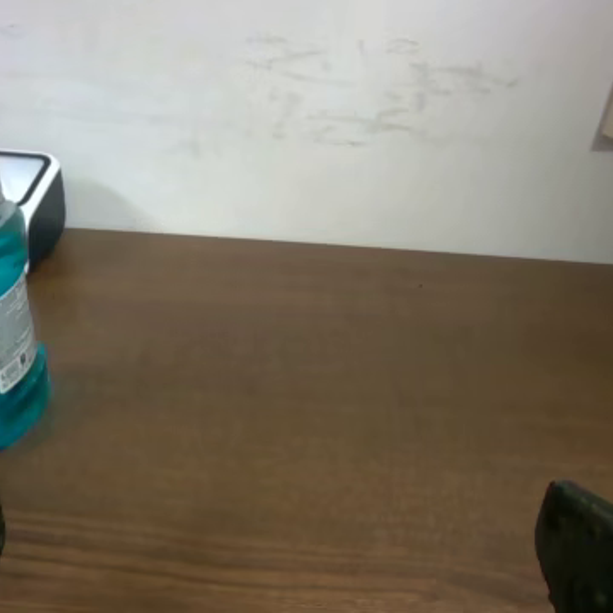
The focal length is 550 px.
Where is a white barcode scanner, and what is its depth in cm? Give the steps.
Pixel: (28, 169)
Edge pixels: (24, 151), (50, 250)
Size in the image = sqrt((50 - 24)^2 + (250 - 151)^2) = 102 px
Real size: about 10.1 cm
Distance = focal length * real size / size in the image = 550 * 10.1 / 102 = 54.5 cm
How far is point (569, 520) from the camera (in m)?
0.085
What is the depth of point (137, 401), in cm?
37.7
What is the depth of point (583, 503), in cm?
8.2
